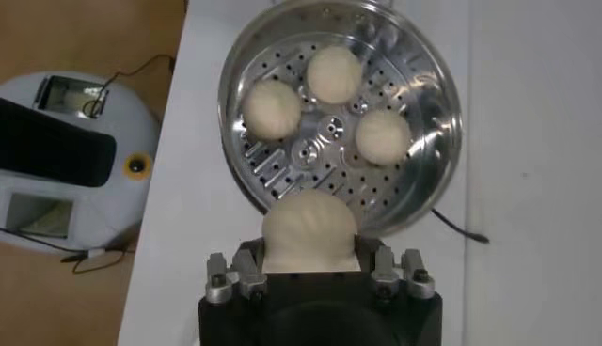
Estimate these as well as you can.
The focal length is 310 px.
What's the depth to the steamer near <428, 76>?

about 0.412 m

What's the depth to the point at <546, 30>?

about 0.526 m

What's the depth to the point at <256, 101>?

about 0.376 m

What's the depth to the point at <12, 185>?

about 0.904 m

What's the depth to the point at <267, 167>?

about 0.407 m

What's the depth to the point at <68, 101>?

about 1.067 m

